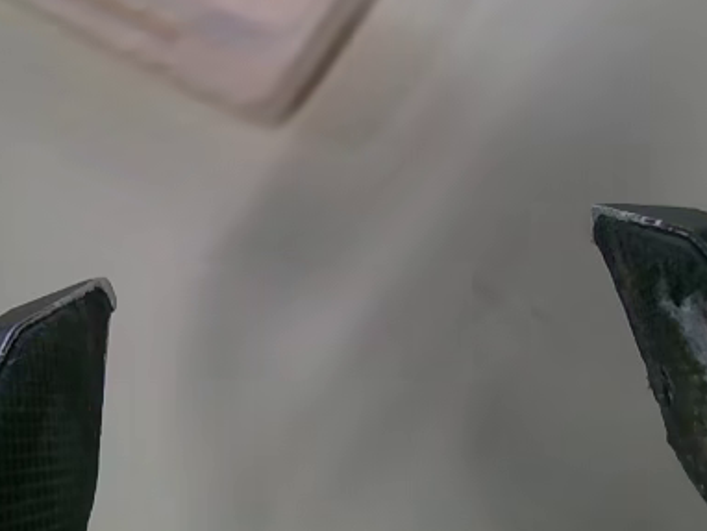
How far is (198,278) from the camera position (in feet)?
0.48

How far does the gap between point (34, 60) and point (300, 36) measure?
0.234 feet

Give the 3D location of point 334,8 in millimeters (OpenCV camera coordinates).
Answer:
(-4, -55, 153)

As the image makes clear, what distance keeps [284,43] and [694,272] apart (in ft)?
0.34

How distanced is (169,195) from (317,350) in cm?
4.8

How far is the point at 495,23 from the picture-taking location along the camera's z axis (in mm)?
148

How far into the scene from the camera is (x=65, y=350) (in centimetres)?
8.4

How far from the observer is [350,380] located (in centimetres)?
13.4

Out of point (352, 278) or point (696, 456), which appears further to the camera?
point (352, 278)

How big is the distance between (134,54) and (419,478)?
113mm

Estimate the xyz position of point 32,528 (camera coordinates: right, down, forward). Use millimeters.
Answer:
(-32, 26, 70)

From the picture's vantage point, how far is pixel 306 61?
153mm

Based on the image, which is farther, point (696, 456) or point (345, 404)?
point (345, 404)

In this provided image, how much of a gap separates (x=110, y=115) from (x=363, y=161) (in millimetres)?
62

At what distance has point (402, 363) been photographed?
0.435 ft

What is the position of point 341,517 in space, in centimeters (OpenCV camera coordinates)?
(-0.2, 4.3, 12.6)

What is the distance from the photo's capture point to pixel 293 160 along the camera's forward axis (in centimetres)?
14.8

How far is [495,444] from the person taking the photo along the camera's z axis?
0.404ft

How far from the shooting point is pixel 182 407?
0.14 metres

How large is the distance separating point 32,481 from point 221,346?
0.07 metres
